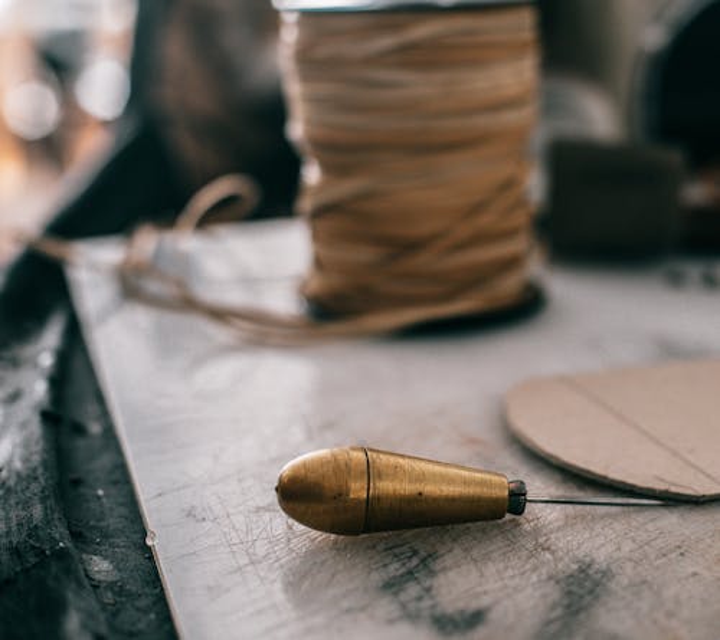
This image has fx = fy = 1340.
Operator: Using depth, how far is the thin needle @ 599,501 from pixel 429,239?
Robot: Just about 0.191 m.
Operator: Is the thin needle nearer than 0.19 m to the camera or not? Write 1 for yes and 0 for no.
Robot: 0
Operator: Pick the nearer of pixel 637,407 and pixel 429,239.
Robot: Pixel 637,407 is closest.
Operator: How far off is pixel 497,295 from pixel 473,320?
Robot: The distance is about 0.018 m.
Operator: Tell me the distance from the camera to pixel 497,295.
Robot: I'd say 0.629 m.
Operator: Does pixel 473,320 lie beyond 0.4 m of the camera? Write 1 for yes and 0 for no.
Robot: 1
